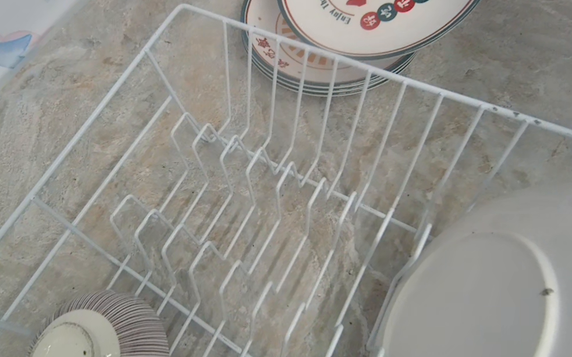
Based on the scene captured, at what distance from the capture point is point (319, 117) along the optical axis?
41.6 cm

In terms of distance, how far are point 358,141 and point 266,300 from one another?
170 mm

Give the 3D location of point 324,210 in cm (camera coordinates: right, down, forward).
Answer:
(3.3, 2.7, 37.4)

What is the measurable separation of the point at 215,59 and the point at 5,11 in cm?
28.8

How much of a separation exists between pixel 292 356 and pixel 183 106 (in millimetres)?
265

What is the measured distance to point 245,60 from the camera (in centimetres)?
45.6

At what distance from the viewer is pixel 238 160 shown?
0.399 meters

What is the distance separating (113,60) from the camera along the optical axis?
46.5 centimetres

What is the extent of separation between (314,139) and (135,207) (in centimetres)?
19.3

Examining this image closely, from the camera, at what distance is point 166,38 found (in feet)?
1.563

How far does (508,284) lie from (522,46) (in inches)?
12.69

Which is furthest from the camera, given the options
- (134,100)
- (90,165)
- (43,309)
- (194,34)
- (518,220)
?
(194,34)

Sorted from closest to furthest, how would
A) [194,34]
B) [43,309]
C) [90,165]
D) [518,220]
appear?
1. [518,220]
2. [43,309]
3. [90,165]
4. [194,34]

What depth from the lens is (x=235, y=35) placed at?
0.473 m

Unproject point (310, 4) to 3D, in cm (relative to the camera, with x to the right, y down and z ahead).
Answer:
(2.3, -17.6, 42.4)

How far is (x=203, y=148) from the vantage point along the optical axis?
40.7 cm

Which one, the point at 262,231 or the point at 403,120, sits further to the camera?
the point at 403,120

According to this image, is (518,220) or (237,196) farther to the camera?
(237,196)

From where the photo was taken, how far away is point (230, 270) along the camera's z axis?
0.347 m

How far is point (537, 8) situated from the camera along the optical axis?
0.462 metres

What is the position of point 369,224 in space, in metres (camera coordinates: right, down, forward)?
(0.071, 0.038, 0.367)

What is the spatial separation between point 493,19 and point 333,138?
0.735ft

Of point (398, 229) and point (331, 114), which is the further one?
point (331, 114)
